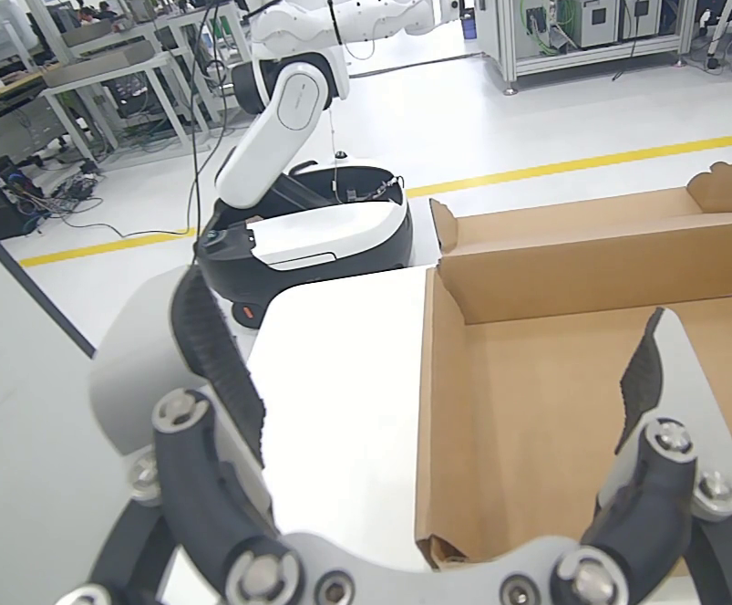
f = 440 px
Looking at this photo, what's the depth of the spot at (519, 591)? 5.9 cm
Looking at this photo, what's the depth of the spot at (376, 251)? 136.9 cm
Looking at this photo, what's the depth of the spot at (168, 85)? 334.7 cm
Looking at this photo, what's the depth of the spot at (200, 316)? 10.7 cm
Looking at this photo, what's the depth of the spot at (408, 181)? 220.1 cm
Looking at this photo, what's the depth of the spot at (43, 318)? 50.6 cm
